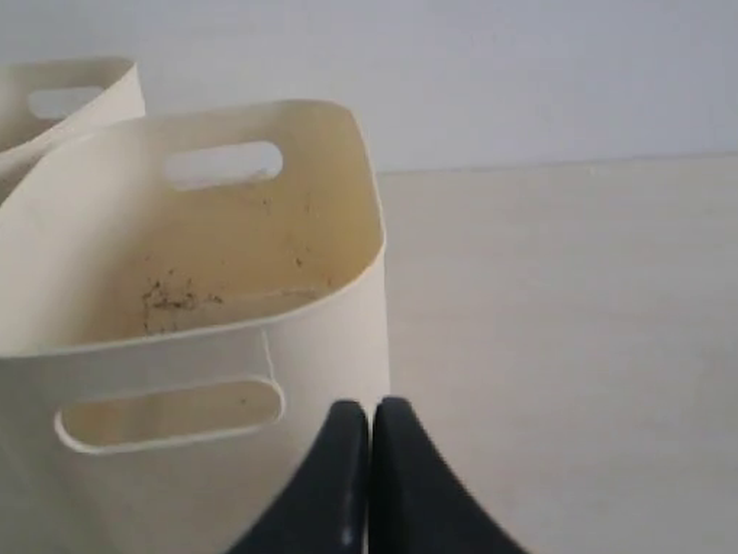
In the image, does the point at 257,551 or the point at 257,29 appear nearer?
the point at 257,551

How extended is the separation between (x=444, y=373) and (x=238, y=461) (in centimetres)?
17.5

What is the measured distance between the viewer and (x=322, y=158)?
0.44 meters

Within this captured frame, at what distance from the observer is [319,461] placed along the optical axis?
94 mm

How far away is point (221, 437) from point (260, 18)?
0.45m

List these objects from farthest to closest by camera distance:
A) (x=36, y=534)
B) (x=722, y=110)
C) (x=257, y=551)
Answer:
1. (x=722, y=110)
2. (x=36, y=534)
3. (x=257, y=551)

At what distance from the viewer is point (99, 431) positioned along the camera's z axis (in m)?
0.42

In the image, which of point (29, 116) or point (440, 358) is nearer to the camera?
point (440, 358)

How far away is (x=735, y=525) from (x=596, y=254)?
0.784 feet

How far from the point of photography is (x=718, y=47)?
1.919ft

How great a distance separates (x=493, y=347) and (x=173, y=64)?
40.7 centimetres

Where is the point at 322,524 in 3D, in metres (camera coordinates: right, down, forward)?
(-0.005, 0.027, 0.079)

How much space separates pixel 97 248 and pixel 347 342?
0.819ft

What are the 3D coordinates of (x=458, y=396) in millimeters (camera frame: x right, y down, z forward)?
(51, 68, 406)

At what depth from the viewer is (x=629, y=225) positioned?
1.801 feet

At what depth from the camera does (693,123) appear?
2.047 ft

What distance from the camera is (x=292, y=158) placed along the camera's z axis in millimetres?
451

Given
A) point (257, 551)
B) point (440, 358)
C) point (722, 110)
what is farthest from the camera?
point (722, 110)

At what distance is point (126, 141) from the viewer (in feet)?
1.45

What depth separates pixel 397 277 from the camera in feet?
1.72

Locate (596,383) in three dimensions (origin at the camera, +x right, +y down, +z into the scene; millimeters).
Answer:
(128, 60, 403)

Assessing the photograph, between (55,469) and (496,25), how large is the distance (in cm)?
48.4

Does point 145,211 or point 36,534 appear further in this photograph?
point 145,211
